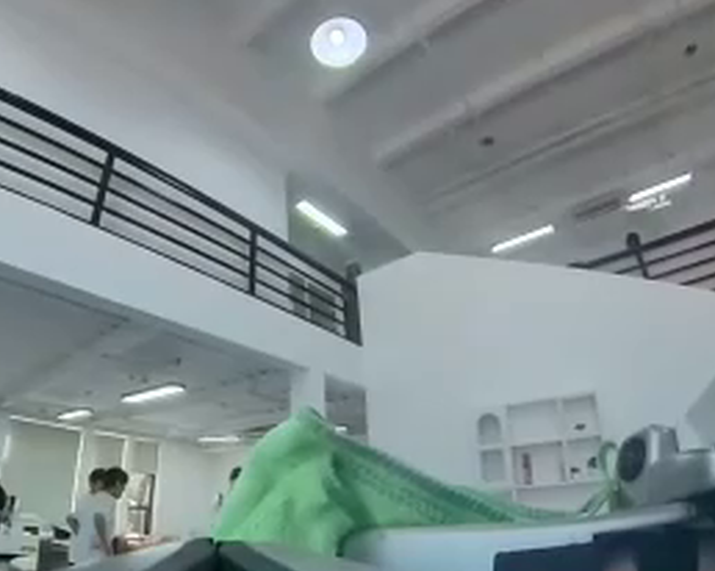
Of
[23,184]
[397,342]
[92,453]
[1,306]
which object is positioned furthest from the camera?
[92,453]

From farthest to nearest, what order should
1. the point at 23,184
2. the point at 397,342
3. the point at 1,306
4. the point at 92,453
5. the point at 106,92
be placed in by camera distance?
the point at 92,453 → the point at 397,342 → the point at 106,92 → the point at 1,306 → the point at 23,184

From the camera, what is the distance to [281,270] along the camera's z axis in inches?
169.57

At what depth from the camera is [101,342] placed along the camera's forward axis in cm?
312.4

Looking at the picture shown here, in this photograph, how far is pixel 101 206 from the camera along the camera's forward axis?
8.106 feet

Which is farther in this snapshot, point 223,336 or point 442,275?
point 442,275

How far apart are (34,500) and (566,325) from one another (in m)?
7.213

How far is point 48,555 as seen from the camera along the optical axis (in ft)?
10.210

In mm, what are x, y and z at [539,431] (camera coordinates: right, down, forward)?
(1447, 1070, 3235)

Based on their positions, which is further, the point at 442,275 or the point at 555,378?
the point at 442,275

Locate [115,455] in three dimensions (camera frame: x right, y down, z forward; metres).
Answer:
(-3.905, 2.863, 5.766)

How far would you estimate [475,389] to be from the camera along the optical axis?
3689 mm

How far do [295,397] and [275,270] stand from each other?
124.0 centimetres

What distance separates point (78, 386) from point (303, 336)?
311.0 cm

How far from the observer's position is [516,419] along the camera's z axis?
3.346 m

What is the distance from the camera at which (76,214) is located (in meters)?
2.380

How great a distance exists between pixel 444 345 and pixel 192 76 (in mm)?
3471

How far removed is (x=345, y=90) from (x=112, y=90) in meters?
2.983

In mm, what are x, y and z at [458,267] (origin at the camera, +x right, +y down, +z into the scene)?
(1002, -183, 4377)

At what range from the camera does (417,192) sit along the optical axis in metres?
7.099

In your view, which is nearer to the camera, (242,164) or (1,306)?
(1,306)

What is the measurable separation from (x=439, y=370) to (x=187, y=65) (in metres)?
3.719

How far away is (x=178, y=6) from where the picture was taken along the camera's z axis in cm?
376.3
